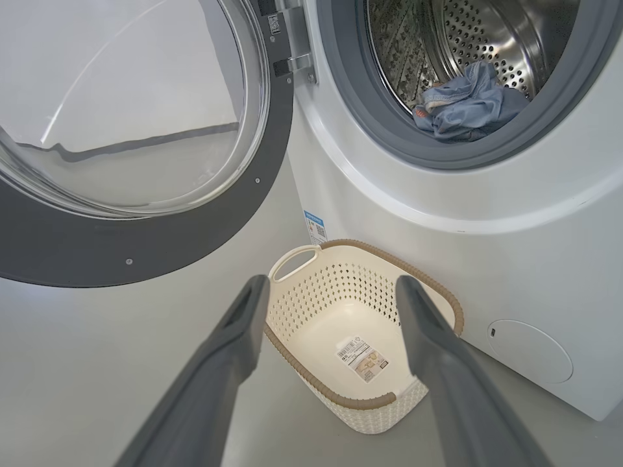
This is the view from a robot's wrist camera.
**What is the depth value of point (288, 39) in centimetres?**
43.1cm

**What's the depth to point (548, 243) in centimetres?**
29.9cm

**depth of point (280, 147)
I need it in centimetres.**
49.5cm

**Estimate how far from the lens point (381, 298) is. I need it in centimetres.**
55.4cm

